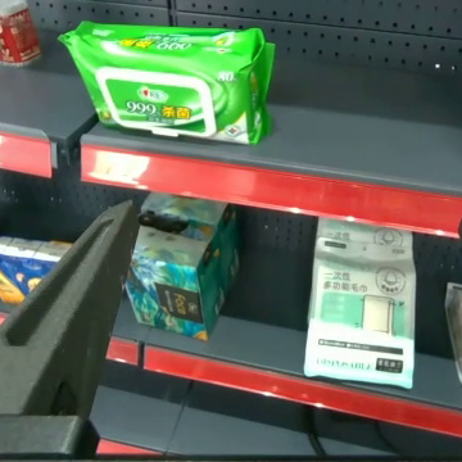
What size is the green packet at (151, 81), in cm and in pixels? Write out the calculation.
Real span ≈ 17.5 cm
Opposite edges: (83, 79), (267, 86)
Span in pixels = √((267 - 83)² + (86 - 79)²) = 184 px
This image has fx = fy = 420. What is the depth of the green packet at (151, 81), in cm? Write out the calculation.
Distance = focal length · real span / span in pixels = 420 · 17.5 / 184 = 39.9 cm
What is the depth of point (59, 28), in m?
0.642
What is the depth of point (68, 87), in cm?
49.8
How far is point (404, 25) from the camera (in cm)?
55.8
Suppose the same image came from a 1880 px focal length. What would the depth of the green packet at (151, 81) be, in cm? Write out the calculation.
Distance = focal length · real span / span in pixels = 1880 · 17.5 / 184 = 178.8 cm
